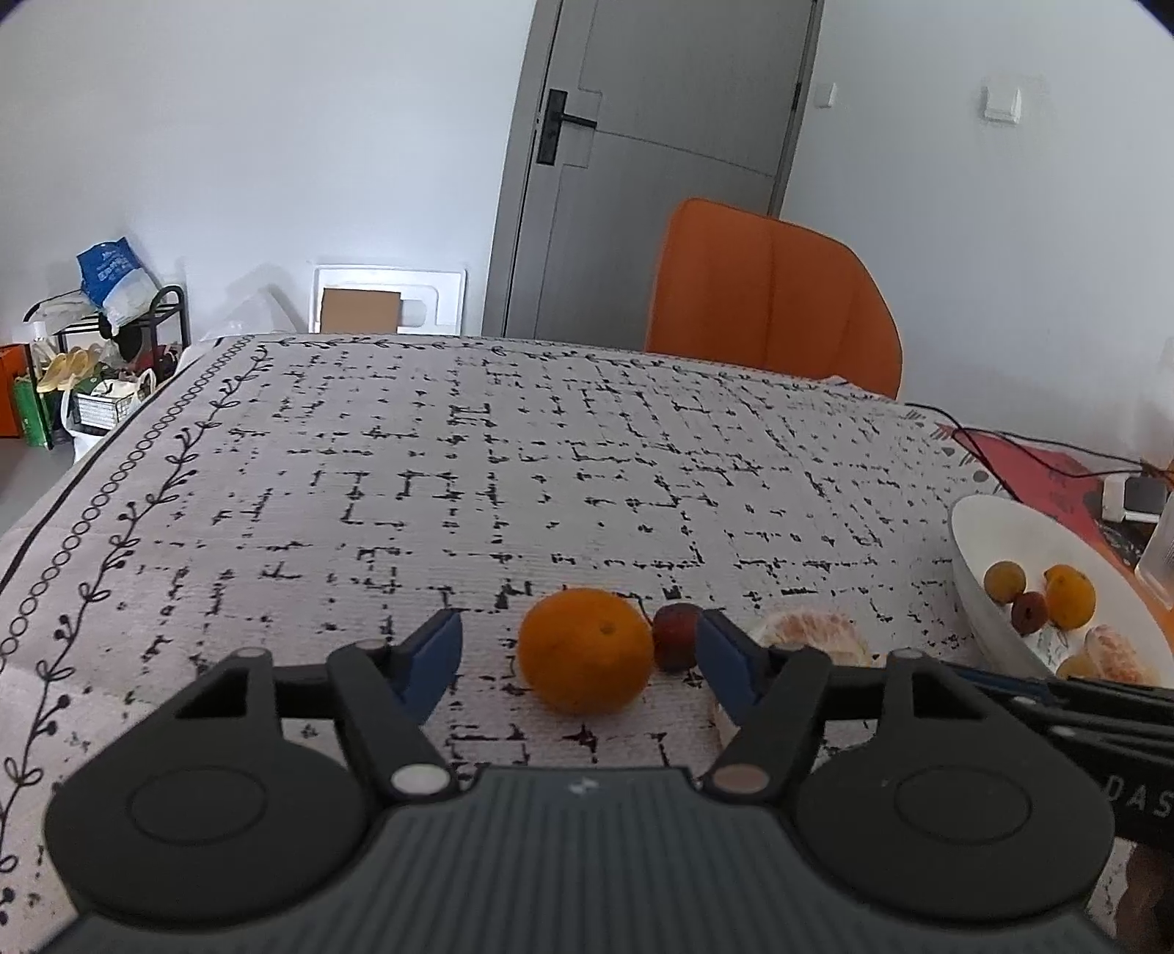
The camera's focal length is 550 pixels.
(1) Give an estimate of the distance between the orange chair at (771, 294) and the large orange at (585, 652).
Options: 75.3 cm | 15.6 cm | 26.4 cm | 44.6 cm
Solution: 75.3 cm
(2) Ignore everything else; how wide is the large orange?
Options: 4.3 cm | 2.8 cm
Solution: 4.3 cm
(3) I'd like to know which is nearer the camera: the dark red fruit or the orange chair.
Options: the dark red fruit | the orange chair
Solution: the dark red fruit
(4) When you look at this picture and think about how far things are from the camera, which would you say is nearer, the large orange or the red mat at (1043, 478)?
Options: the large orange | the red mat
Solution: the large orange
